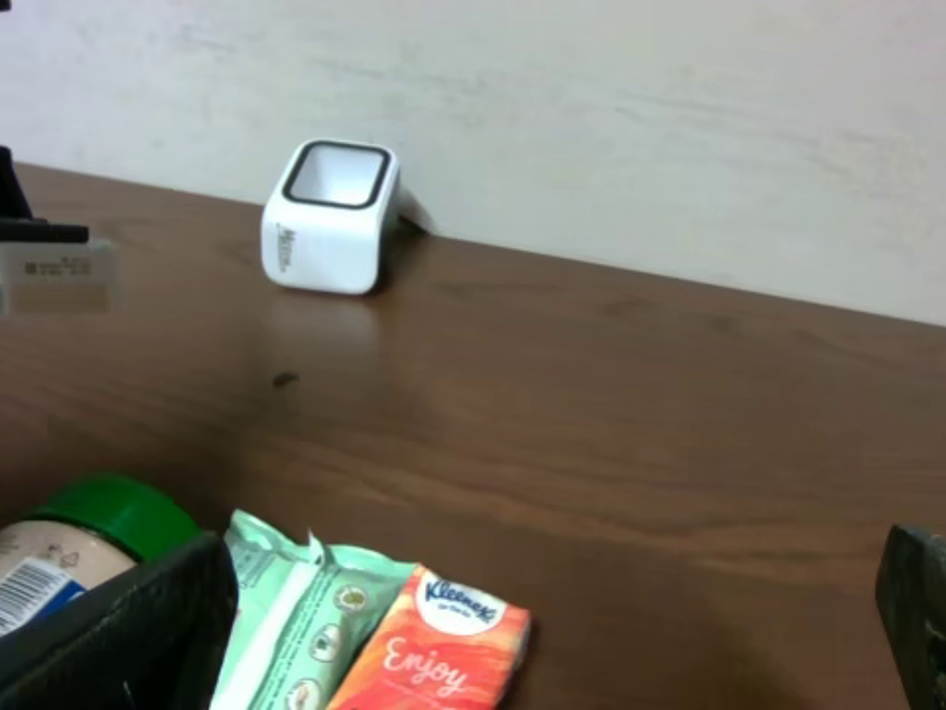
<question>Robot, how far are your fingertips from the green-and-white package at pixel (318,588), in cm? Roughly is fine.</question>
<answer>It's 17 cm.</answer>
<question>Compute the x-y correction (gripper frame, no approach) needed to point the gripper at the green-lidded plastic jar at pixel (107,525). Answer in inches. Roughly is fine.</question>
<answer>The gripper should go 6 in to the left and 3 in down.</answer>
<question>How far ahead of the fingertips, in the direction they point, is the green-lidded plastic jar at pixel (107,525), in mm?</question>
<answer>Still 104 mm.</answer>
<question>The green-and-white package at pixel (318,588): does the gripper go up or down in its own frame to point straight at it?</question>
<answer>In the gripper's own frame, pointing straight at the green-and-white package at pixel (318,588) requires the gripper to move down.</answer>
